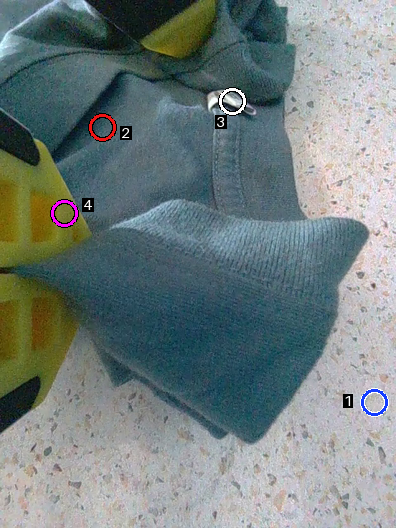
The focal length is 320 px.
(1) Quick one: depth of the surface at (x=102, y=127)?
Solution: around 5.8 inches
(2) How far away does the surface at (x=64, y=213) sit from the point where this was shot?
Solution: around 2.9 inches
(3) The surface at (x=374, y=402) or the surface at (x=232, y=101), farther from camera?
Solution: the surface at (x=232, y=101)
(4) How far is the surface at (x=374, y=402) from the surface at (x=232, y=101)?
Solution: around 5.5 inches
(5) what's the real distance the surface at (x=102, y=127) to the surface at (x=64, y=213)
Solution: around 3.6 inches
